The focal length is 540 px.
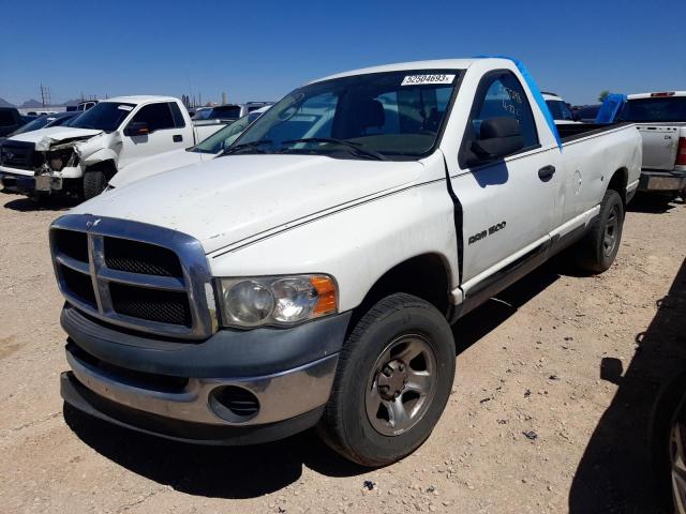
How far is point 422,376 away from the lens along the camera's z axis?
2744mm

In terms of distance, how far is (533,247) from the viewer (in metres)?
3.65

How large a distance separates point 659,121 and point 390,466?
8552 millimetres

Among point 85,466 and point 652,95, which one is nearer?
point 85,466

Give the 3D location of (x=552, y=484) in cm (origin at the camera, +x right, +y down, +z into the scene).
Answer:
(98, 107, 252)

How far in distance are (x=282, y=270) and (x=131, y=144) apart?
890cm

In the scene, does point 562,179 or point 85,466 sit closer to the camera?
point 85,466

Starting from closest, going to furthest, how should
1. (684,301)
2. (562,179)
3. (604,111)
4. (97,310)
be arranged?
(97,310) < (562,179) < (684,301) < (604,111)

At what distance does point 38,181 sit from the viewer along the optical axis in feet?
30.5

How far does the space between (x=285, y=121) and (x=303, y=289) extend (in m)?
1.97

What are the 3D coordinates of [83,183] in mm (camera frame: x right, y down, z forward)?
(-4636, -1310, 9547)

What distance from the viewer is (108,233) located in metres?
2.23

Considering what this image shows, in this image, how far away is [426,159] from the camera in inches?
110

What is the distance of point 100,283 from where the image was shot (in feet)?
7.57

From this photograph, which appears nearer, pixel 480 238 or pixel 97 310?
pixel 97 310

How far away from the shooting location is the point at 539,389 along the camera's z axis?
10.9 feet

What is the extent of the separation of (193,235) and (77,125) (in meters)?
9.68

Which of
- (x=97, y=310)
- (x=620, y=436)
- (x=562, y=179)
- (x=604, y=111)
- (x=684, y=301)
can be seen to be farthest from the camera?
(x=604, y=111)

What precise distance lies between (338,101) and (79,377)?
7.59ft

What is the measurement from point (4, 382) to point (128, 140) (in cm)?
718

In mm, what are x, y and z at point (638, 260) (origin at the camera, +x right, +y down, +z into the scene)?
(3174, 40, 5754)

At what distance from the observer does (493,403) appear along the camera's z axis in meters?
3.19

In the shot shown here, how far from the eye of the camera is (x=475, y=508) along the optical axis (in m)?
2.41
